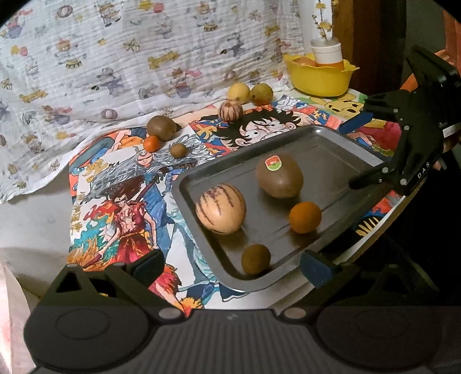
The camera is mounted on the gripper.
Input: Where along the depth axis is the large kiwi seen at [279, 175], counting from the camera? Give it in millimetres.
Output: The large kiwi seen at [279, 175] sits about 243 millimetres away.
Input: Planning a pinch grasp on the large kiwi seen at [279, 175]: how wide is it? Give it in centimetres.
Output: I'd put it at 5 centimetres.
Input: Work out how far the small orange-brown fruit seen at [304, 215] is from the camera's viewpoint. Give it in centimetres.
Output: The small orange-brown fruit seen at [304, 215] sits about 21 centimetres away.
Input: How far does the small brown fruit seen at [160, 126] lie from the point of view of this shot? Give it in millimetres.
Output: The depth is 381 millimetres.
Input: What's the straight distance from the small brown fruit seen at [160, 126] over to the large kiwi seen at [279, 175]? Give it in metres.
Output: ~0.26 metres
